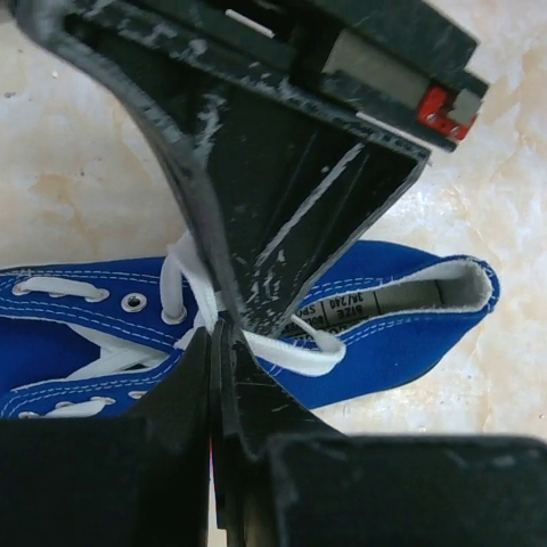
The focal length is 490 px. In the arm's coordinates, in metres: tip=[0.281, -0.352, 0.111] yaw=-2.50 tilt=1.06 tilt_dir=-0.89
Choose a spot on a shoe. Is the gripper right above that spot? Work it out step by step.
Shoe: pixel (42, 341)
Going straight down, the gripper lands at: (230, 349)
Gap right in the image ≈ -0.074 m
Gap up in the image ≈ 0.001 m
Image right, in the arm's axes = (cos(yaw), sin(yaw)) = (cos(-2.50), sin(-2.50)) = (-0.801, -0.598)
Image up, in the arm's axes = (-sin(yaw), cos(yaw)) = (0.598, -0.801)
Move = gap right × image right + gap up × image up = -0.074 × (-0.801, -0.598) + 0.001 × (0.598, -0.801) = (0.060, 0.043) m
New position = tip + move = (0.281, -0.352) + (0.060, 0.043) = (0.341, -0.309) m
Distance to move = √(0.060² + 0.043²) = 0.074 m
Lined up (within 0.02 m)? 0.074 ≥ 0.02, so no
